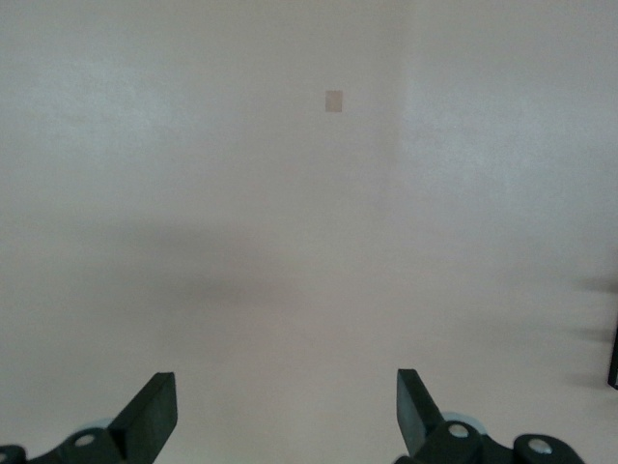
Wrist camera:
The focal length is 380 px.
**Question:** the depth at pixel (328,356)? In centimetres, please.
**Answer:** 58.9cm

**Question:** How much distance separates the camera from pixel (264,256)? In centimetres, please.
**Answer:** 57.2cm

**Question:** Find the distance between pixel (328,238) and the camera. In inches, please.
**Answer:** 22.1in

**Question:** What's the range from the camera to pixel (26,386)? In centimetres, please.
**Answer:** 62.6cm

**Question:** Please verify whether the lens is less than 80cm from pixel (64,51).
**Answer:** yes

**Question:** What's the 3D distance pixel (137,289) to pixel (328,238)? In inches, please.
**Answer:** 12.3in

